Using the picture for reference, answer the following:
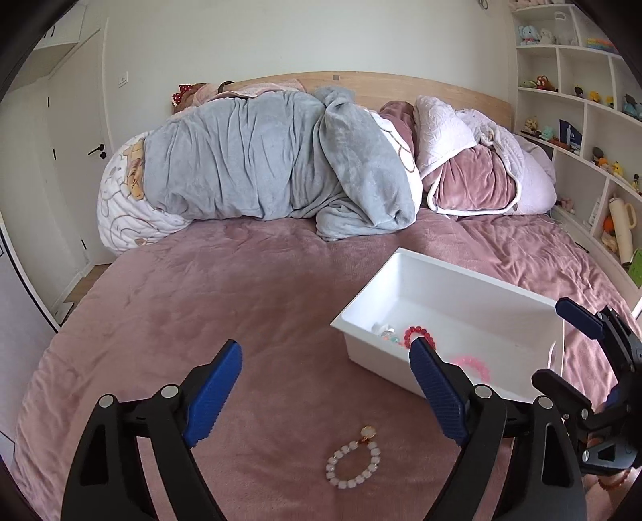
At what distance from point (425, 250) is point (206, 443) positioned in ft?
1.761

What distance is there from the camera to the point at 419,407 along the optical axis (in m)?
0.270

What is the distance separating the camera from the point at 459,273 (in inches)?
12.62

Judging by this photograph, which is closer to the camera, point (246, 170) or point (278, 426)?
point (278, 426)

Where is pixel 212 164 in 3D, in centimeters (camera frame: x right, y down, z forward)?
(-32.2, -32.4, 60.8)

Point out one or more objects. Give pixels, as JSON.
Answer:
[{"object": "white tray", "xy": [377, 353]}, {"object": "white bead bracelet", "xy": [353, 461]}, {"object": "red bead bracelet", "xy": [419, 332]}, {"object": "pink bead bracelet", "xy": [478, 363]}]

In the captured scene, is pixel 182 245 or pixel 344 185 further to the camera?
pixel 182 245

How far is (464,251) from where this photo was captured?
0.511 meters

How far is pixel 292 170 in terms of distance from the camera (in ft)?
2.163

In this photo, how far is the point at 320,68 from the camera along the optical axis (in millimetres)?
870

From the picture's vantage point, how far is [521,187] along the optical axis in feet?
2.156

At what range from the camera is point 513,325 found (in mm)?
290

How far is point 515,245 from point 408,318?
54.8 centimetres

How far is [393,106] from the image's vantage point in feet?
2.314

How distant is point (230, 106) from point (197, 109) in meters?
0.129

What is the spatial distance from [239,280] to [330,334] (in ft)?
0.843

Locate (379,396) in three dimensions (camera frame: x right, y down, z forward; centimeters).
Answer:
(7.5, 16.0, 29.4)

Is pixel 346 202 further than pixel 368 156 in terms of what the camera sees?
Yes
